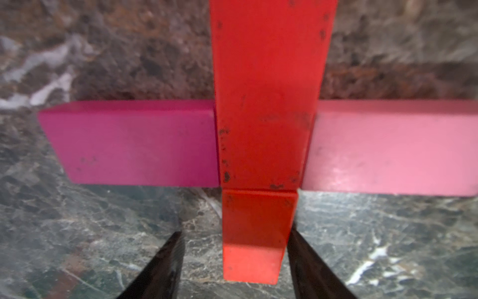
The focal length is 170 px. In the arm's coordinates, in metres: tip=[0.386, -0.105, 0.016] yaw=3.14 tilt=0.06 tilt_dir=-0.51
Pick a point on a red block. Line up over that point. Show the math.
Red block: at (258, 213)
Where the gripper would land: (235, 239)
Gap right in the picture ≈ 0.010 m
Gap up in the picture ≈ 0.035 m
Picture right, in the arm's axes = (cos(yaw), sin(yaw)) = (cos(3.14), sin(3.14)) = (-1.000, 0.002)
Picture up, in the arm's axes = (-sin(yaw), cos(yaw)) = (-0.002, -1.000)
Move = gap right * picture right + gap up * picture up = 0.010 * (-1.000, 0.002) + 0.035 * (-0.002, -1.000) = (-0.010, -0.035) m
Target = tip + move = (0.386, -0.105) + (-0.010, -0.035) = (0.376, -0.140) m
Length of the move = sqrt((-0.010)^2 + (-0.035)^2) = 0.036 m
Lined up before the move (within 0.02 m)? 0.036 >= 0.02, so no
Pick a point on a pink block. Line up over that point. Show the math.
Pink block: at (120, 142)
Where the gripper would land: (235, 239)
Gap right in the picture ≈ -0.039 m
Gap up in the picture ≈ 0.063 m
Picture right, in the arm's axes = (cos(yaw), sin(yaw)) = (cos(3.14), sin(3.14)) = (-1.000, 0.002)
Picture up, in the arm's axes = (-sin(yaw), cos(yaw)) = (-0.002, -1.000)
Move = gap right * picture right + gap up * picture up = -0.039 * (-1.000, 0.002) + 0.063 * (-0.002, -1.000) = (0.039, -0.063) m
Target = tip + move = (0.386, -0.105) + (0.039, -0.063) = (0.425, -0.168) m
Length of the move = sqrt(0.039^2 + (-0.063)^2) = 0.074 m
Lined up before the move (within 0.02 m)? 0.074 >= 0.02, so no
